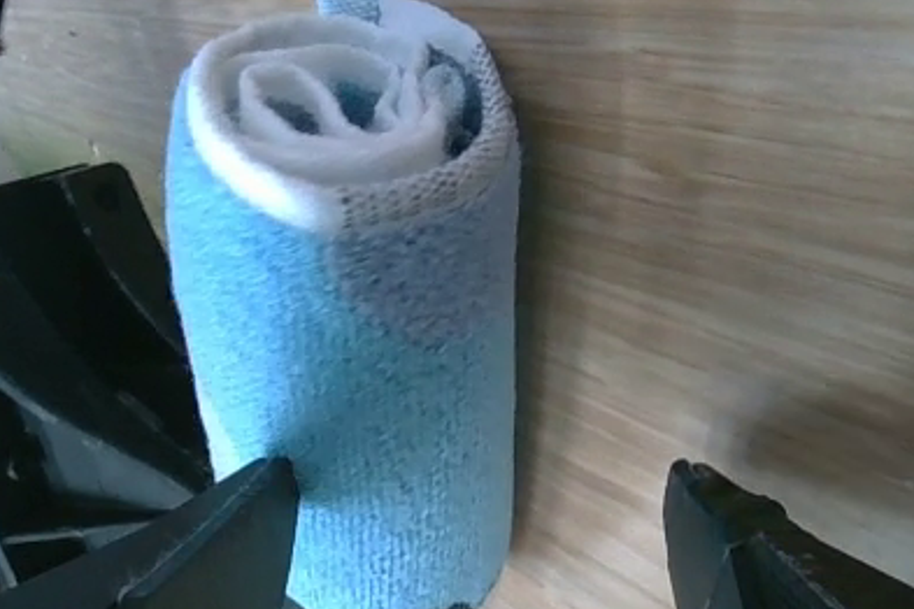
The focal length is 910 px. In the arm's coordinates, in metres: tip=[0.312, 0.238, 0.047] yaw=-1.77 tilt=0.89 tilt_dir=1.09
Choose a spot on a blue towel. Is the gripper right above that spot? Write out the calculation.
Blue towel: pixel (343, 163)
Spot straight below the gripper: (617, 401)
Offset right in the image ≈ -0.020 m
Offset up in the image ≈ 0.051 m
Image right, in the arm's axes = (cos(yaw), sin(yaw)) = (cos(-1.77), sin(-1.77)) = (-0.198, -0.980)
Image up, in the arm's axes = (-sin(yaw), cos(yaw)) = (0.980, -0.198)
Move = offset right × image right + offset up × image up = -0.020 × (-0.198, -0.980) + 0.051 × (0.980, -0.198) = (0.054, 0.010) m
Target = tip + move = (0.312, 0.238) + (0.054, 0.010) = (0.366, 0.248) m
Distance to move = √(0.054² + 0.010²) = 0.055 m
Lined up (within 0.02 m)? 0.055 ≥ 0.02, so no
